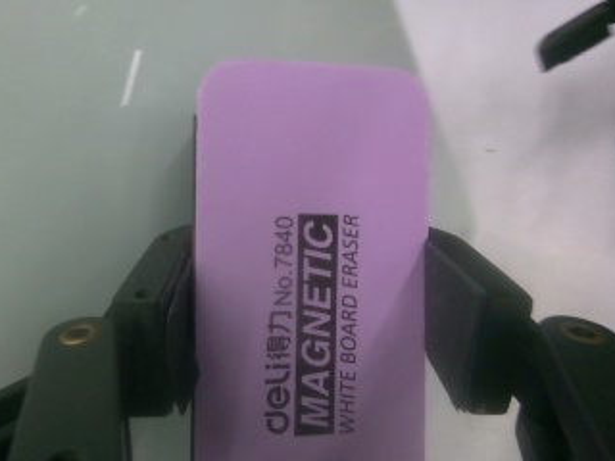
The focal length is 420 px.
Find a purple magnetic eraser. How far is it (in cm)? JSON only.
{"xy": [312, 137], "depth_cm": 7.8}
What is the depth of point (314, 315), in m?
0.078
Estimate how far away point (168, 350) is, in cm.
6.5
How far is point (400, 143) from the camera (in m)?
0.080
